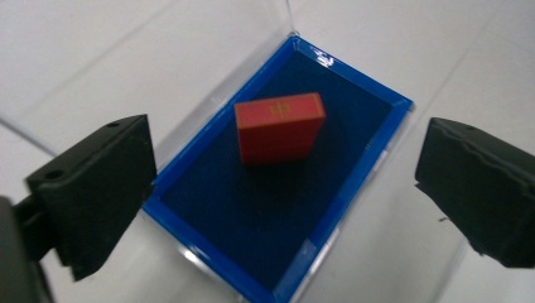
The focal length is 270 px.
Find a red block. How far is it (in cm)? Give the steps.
Location: (279, 126)
Edge pixels: (238, 135), (322, 123)
Apparent size = sqrt((322 - 238)^2 + (135 - 123)^2) = 85 px
Real size: about 3.3 cm
Depth = focal length * real size / apparent size = 270 * 3.3 / 85 = 10.5 cm
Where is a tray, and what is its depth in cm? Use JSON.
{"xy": [352, 186], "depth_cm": 13.3}
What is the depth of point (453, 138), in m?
0.077
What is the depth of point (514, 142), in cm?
16.1
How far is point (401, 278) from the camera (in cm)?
13.0
